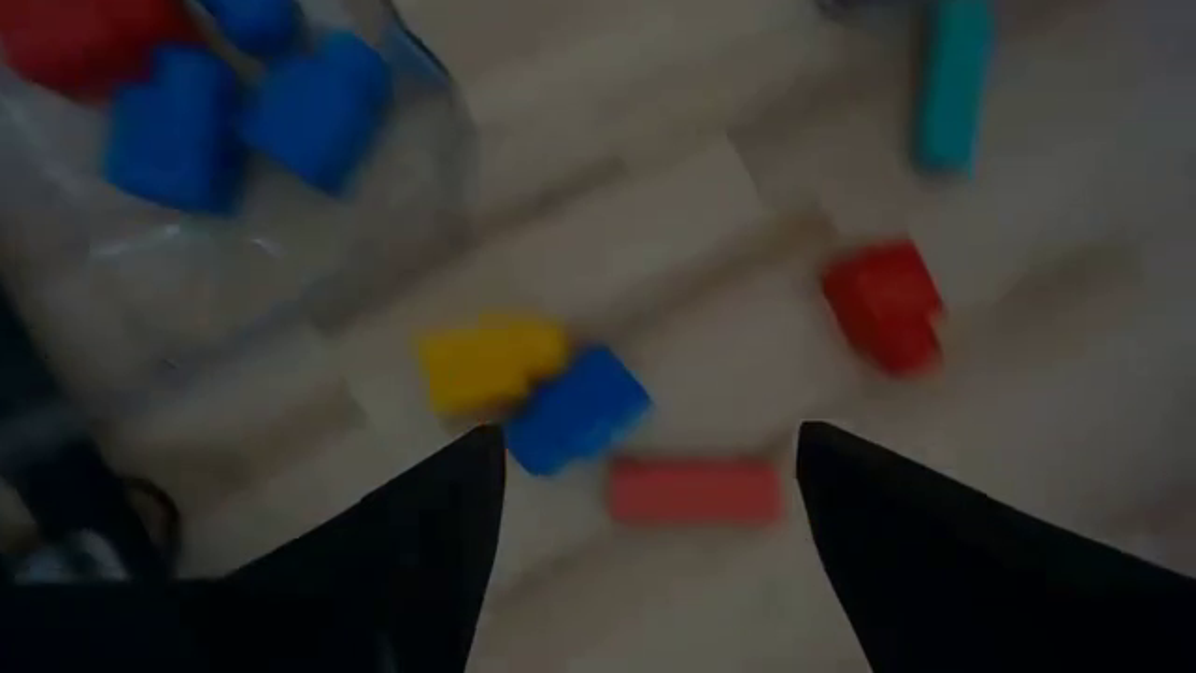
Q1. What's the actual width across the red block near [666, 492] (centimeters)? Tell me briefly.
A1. In reality, the red block near [666, 492] is 2.8 centimeters wide.

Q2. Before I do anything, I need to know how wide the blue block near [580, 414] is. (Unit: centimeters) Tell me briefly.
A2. In reality, the blue block near [580, 414] is 3.5 centimeters wide.

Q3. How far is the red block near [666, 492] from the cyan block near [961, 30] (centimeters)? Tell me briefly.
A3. Between the red block near [666, 492] and the cyan block near [961, 30], the distance is 24.9 centimeters.

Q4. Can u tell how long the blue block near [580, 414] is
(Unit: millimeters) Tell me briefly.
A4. Lengthwise, the blue block near [580, 414] comes in at around 57 millimeters.

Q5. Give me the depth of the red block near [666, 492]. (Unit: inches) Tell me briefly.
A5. From the lens, the red block near [666, 492] is about 10.4 inches away.

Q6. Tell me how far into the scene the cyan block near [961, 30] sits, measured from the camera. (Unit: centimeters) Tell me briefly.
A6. The distance between the lens and the cyan block near [961, 30] is 27.4 centimeters.

